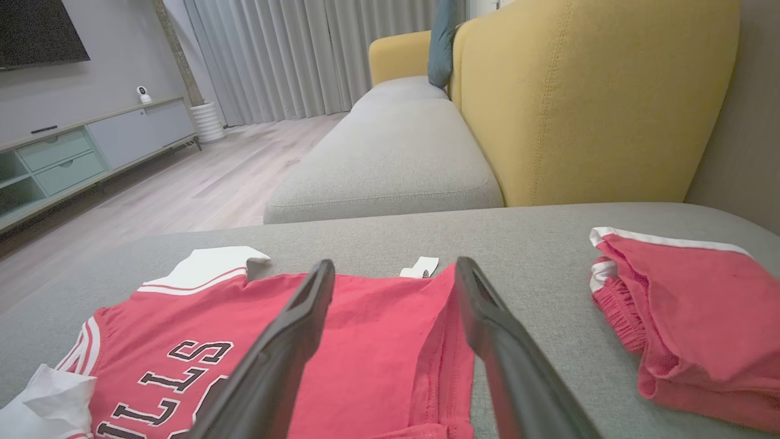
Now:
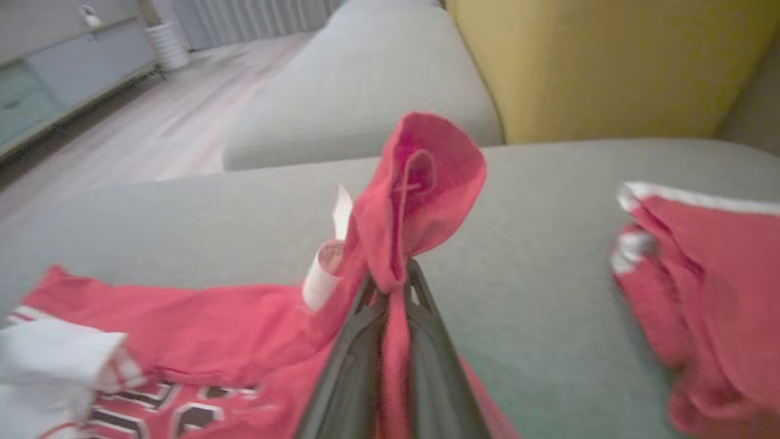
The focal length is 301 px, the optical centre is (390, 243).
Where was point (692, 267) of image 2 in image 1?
[640, 279]
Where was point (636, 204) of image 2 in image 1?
[601, 240]
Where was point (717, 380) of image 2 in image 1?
[663, 352]
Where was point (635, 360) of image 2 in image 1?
[613, 355]
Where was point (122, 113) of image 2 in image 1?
[160, 176]
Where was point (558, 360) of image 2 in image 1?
[553, 355]
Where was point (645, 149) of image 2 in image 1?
[620, 209]
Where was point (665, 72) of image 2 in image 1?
[633, 151]
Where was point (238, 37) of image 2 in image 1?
[269, 117]
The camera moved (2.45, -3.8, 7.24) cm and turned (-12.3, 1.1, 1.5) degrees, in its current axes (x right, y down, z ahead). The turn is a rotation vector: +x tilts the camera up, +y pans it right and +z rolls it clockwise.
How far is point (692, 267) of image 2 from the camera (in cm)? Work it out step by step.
In image 1: (640, 279)
Lens distortion: too large to triangulate
Depth by eye ≈ 15.4 cm
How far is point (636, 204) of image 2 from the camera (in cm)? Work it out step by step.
In image 1: (601, 240)
Lens distortion: small
With the camera's turn undone = (601, 240) rotated by (12.3, -1.1, -1.5) degrees = (597, 169)
Disparity in x = 597 − 636 = -39 px
Pixels from centre = 597 − 390 = 207 px
Depth = (focal length × move right − pixels from centre × move ahead) / disparity = (301 × 2.45 − 207 × 7.24) / (-39) = (737.45 − 1498.68) / (-39) = -761.23 / (-39) = 19.5 cm
